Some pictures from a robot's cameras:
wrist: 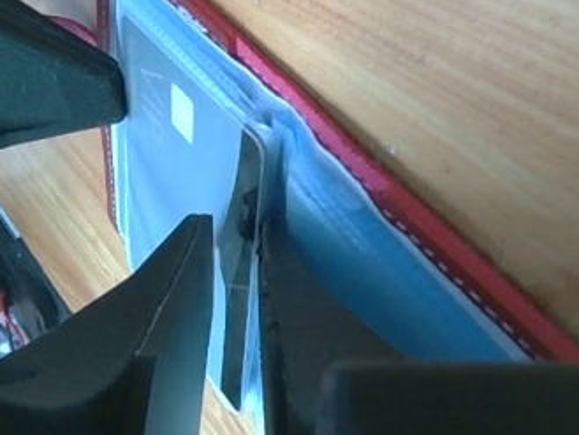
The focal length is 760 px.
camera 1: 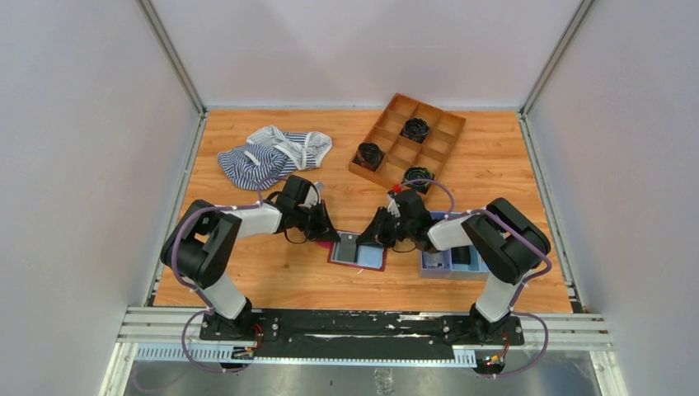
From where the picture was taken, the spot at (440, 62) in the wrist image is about 10.2 centimetres away.
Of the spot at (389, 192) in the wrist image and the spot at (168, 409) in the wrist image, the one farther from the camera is the spot at (389, 192) in the wrist image.
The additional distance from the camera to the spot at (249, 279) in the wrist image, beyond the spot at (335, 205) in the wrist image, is 2.9 centimetres.
